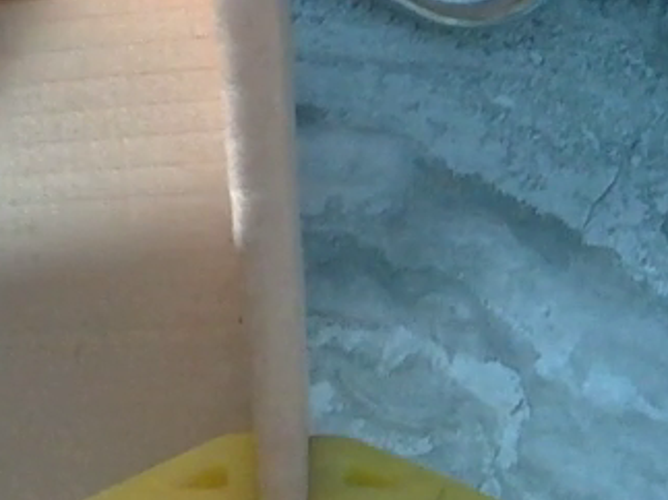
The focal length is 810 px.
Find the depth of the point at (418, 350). I'd say 13.8 cm.
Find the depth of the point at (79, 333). I'd say 11.1 cm.
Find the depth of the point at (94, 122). I'd say 10.9 cm.
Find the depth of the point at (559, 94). I'd say 13.7 cm.
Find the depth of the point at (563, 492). I'd say 13.7 cm.
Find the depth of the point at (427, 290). I'd say 13.8 cm.
